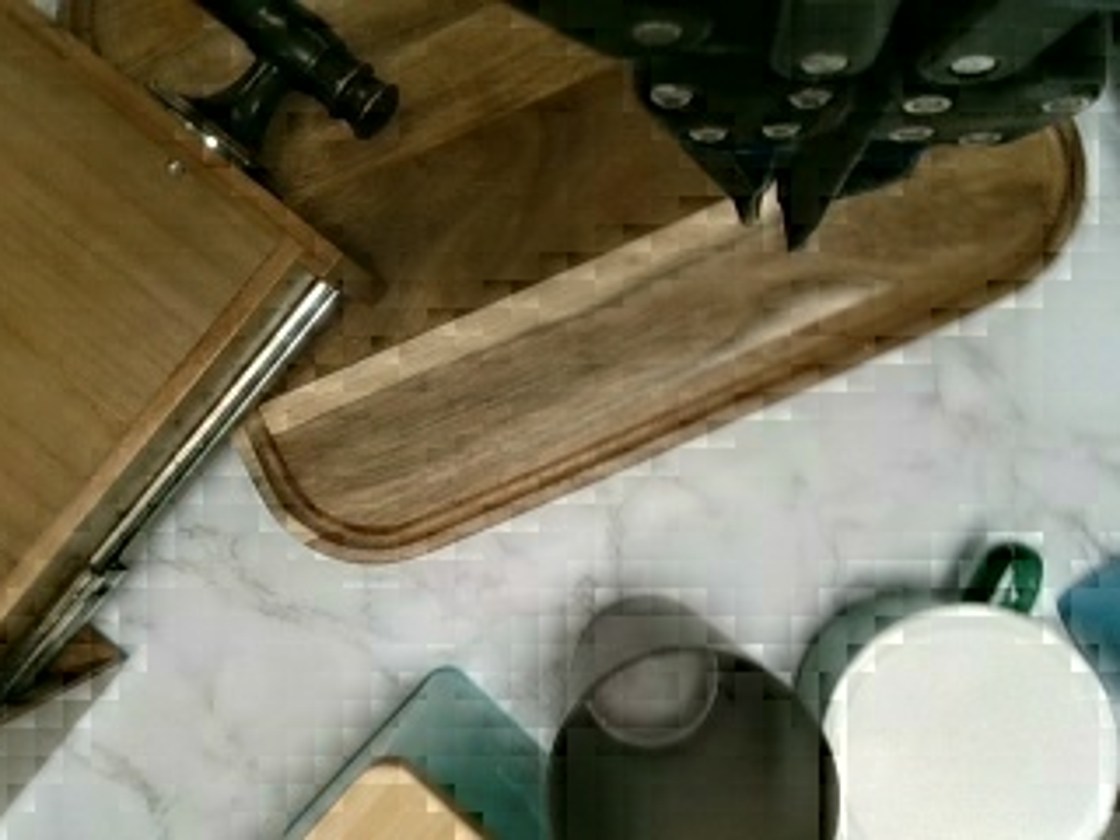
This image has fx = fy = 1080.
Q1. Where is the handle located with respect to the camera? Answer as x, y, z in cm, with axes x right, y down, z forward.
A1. [-10.2, -13.1, 40.8]

